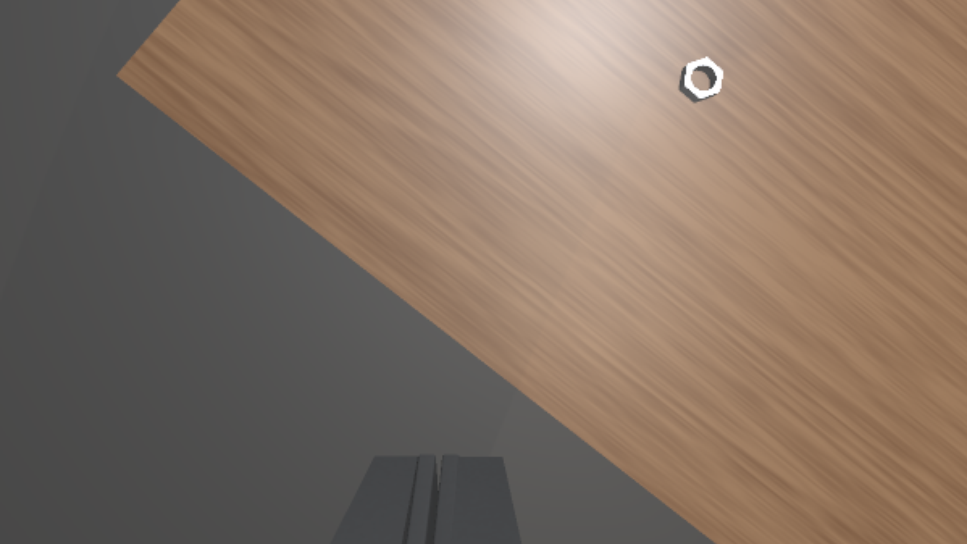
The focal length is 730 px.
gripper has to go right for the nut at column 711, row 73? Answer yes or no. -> Yes.
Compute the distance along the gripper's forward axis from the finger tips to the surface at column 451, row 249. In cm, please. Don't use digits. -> Nine centimetres.
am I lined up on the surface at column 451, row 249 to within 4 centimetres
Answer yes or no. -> Yes.
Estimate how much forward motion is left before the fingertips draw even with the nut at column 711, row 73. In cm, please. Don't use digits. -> Twelve centimetres.
